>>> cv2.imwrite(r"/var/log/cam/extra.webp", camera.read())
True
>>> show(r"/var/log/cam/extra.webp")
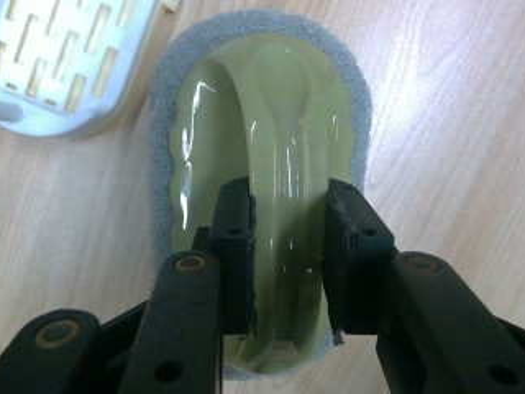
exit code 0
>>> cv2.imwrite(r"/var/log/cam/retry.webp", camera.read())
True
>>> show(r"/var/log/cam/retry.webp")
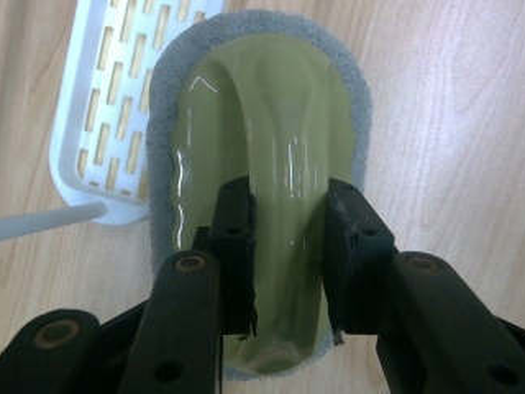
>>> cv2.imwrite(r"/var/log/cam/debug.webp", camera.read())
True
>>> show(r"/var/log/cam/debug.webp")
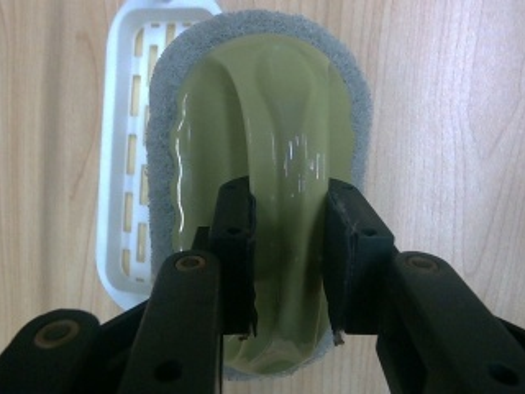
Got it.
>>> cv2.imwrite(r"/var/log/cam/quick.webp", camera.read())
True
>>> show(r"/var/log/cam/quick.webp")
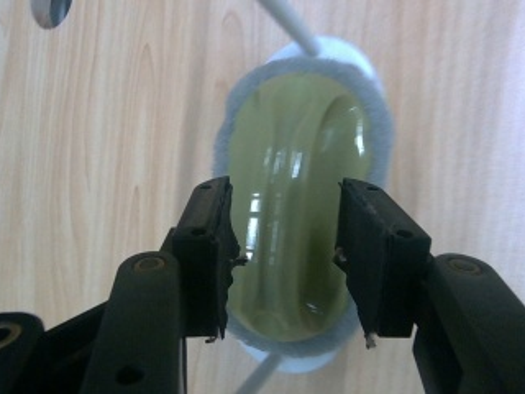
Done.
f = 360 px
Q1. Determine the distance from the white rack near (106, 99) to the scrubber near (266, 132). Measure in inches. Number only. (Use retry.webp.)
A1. 4.9

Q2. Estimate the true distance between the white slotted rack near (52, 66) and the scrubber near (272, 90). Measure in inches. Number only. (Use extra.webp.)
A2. 4.6

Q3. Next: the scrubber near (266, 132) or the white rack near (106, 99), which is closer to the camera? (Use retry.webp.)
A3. scrubber

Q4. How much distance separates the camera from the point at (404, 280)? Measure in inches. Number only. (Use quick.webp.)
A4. 2.9

